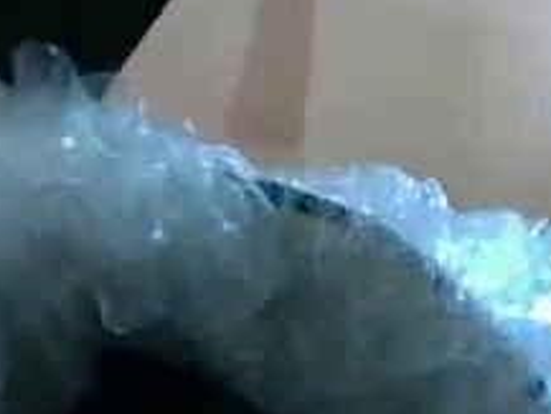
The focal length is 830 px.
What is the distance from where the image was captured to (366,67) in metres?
0.194

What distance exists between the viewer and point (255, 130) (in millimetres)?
182

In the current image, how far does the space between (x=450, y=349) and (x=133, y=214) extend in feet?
0.116

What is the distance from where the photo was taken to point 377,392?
0.292 ft

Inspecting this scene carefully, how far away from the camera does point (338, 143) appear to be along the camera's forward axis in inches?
7.40

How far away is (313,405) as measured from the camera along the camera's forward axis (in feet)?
0.297

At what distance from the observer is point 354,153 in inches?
7.43

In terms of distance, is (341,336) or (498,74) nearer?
(341,336)

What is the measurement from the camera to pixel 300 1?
0.192 metres

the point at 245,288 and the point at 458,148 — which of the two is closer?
the point at 245,288

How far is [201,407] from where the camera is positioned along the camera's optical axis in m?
0.089

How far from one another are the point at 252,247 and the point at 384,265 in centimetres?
1.3

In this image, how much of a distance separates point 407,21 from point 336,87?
0.024 metres

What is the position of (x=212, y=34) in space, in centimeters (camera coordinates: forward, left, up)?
(18.3, 1.4, 3.7)

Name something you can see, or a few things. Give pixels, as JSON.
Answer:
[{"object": "mug", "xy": [102, 308]}]

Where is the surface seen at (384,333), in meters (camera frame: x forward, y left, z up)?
(0.088, -0.011, -0.013)

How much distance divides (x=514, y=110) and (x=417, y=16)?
0.101 ft
